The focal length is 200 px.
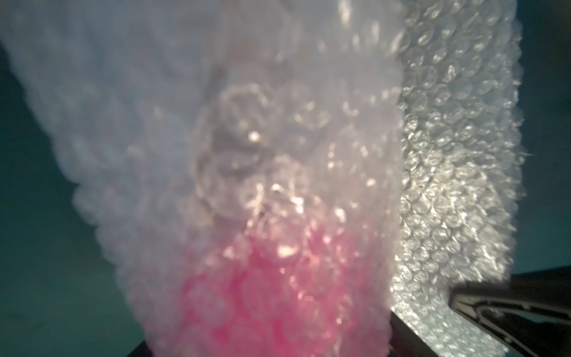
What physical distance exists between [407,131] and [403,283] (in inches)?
3.69

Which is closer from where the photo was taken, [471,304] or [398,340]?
[398,340]

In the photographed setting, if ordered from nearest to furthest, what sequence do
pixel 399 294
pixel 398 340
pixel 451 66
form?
pixel 398 340
pixel 451 66
pixel 399 294

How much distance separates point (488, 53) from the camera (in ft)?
0.303

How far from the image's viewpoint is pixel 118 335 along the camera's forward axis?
12.1cm

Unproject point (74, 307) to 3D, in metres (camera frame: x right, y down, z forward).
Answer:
(-0.118, 0.066, 0.112)

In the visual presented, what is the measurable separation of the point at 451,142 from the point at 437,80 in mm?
30

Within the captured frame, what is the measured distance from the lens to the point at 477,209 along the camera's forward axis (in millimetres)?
111

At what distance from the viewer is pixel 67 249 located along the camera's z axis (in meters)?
0.106

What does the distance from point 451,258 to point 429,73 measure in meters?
0.102

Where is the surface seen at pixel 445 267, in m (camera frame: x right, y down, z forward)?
(0.102, 0.050, 0.125)

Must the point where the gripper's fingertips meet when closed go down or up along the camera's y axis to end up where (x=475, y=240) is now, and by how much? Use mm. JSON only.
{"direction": "up", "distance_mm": 19}

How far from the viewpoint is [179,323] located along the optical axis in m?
0.076

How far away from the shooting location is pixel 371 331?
78 millimetres

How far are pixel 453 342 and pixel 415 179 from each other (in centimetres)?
12.4

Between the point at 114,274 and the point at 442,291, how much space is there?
20.3cm

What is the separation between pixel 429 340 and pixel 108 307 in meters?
0.217

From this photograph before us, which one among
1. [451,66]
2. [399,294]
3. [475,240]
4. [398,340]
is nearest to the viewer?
[398,340]

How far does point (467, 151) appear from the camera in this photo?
0.104 m

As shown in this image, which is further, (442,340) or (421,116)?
(442,340)

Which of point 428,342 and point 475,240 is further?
point 428,342

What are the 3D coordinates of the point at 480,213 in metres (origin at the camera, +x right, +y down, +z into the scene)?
(0.111, 0.016, 0.112)

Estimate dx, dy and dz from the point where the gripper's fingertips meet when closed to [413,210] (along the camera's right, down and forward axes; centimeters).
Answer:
(7.6, -3.5, 2.2)

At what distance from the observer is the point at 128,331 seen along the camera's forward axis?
122 millimetres

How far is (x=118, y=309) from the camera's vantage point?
0.386 ft

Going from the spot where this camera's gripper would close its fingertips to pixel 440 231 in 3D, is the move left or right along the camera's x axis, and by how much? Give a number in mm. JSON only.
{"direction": "right", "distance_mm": 93}

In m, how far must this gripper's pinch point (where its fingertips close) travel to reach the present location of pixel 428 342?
0.137
